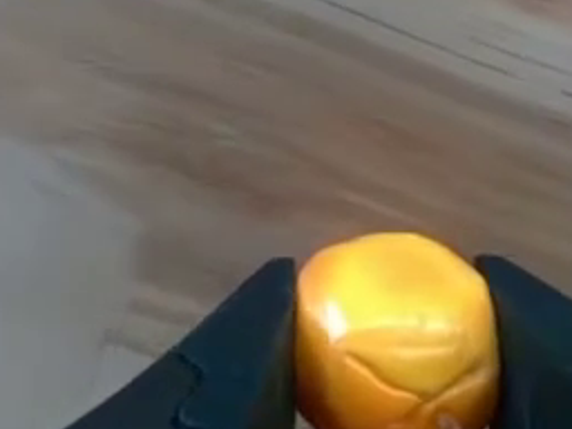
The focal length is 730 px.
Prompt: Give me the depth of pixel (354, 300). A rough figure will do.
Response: 90 mm, roughly.

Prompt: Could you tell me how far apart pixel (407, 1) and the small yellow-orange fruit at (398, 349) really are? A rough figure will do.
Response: That's roughly 52 mm.

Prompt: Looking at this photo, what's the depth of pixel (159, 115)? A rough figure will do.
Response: It's 113 mm away.

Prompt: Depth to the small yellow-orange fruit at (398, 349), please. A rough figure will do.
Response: Roughly 87 mm from the viewpoint.

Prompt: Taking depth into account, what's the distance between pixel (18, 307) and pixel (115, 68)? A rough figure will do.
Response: That's roughly 42 mm.

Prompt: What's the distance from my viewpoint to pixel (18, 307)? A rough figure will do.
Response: Around 122 mm.

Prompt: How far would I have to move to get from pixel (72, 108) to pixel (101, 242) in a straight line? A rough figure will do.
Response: My estimate is 22 mm.

